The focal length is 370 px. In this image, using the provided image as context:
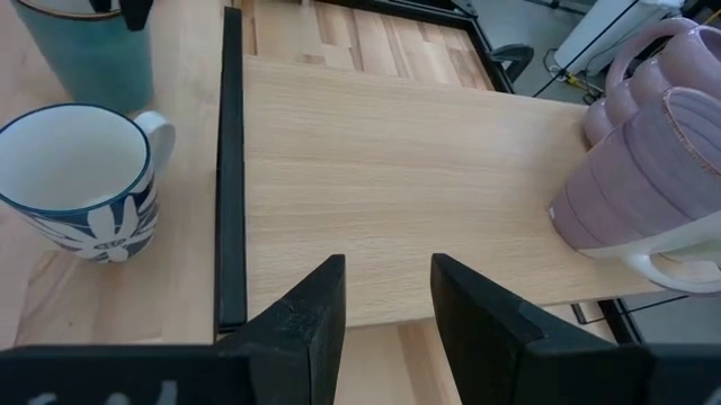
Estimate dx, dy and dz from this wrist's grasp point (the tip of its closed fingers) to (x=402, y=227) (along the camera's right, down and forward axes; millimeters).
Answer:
(18, -4, 128)

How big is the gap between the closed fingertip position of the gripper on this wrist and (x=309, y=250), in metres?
0.106

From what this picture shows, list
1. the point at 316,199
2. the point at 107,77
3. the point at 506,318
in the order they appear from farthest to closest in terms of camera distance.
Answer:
1. the point at 107,77
2. the point at 316,199
3. the point at 506,318

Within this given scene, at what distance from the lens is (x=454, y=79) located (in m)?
0.603

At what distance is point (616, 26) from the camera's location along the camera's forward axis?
2290 millimetres

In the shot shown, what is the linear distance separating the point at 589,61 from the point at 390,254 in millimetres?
3011

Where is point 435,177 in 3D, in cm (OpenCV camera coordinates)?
(5.7, -2.1, 26.9)

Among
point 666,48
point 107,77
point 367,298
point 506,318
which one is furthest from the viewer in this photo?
point 107,77

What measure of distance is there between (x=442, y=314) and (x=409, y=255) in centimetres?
13.4

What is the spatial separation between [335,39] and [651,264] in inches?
19.20

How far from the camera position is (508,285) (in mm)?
242

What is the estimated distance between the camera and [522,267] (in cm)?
25.4

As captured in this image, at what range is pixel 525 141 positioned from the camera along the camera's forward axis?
0.327 m

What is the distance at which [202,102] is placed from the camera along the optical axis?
0.417 metres

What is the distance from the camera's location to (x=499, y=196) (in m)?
0.281

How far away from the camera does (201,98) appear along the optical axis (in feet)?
1.381

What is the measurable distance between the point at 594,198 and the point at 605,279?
0.073 meters

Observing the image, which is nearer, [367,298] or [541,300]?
[367,298]

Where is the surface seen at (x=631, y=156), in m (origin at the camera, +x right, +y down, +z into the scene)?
(0.165, -0.029, 0.218)

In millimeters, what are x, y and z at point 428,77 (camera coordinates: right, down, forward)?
(112, -206, 583)

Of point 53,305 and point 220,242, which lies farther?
point 53,305

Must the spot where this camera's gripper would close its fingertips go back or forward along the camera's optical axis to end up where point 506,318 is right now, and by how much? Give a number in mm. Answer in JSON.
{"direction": "back", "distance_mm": 43}

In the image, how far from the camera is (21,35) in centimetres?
38.6

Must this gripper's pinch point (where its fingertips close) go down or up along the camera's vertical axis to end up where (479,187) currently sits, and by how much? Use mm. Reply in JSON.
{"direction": "up", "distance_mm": 33}

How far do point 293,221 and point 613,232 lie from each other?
0.687 ft

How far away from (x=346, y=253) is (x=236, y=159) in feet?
0.267

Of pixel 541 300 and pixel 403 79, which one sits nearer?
pixel 541 300
